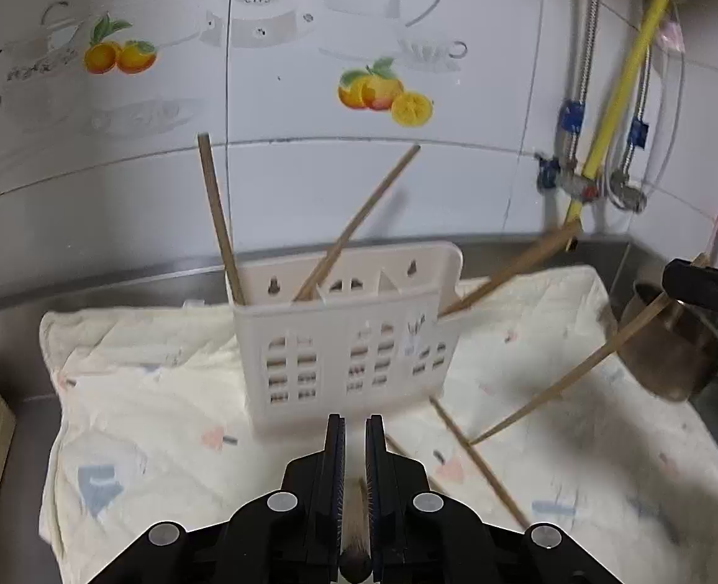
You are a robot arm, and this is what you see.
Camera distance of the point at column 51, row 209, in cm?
26.6 cm.
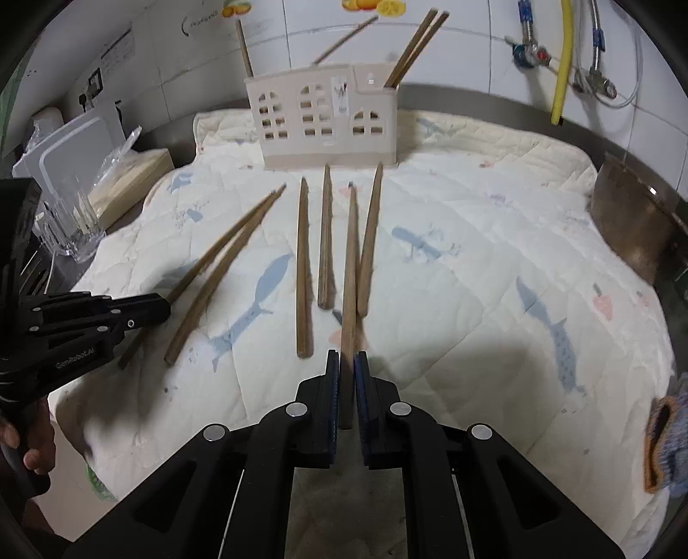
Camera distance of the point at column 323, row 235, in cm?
21.3 cm.
